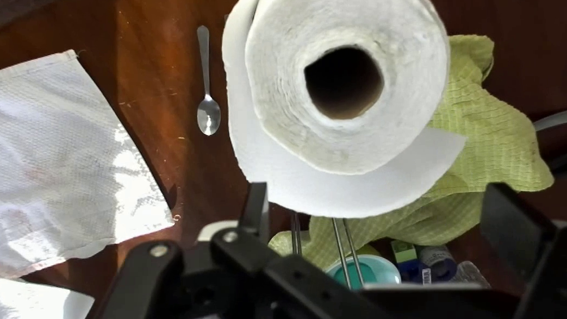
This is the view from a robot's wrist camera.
In this image, the depth of the spoon at (208, 116) is roughly 0.52 metres.
Measured from the camera, pixel (41, 286) is 0.63 metres away.
The camera's distance to pixel (549, 257) comes out to 0.09 metres.
Pixel (506, 44) has a depth from the camera of 0.50 metres.
Measured from the camera, pixel (160, 67) sits behind pixel (513, 218) by 0.37 metres.
From where the picture was taken, pixel (99, 266) is about 0.63 metres away.
The range from the camera to pixel (48, 37) is 0.48 metres.
The straight-line distance between the spoon at (208, 116) and pixel (549, 257) is 0.46 metres.
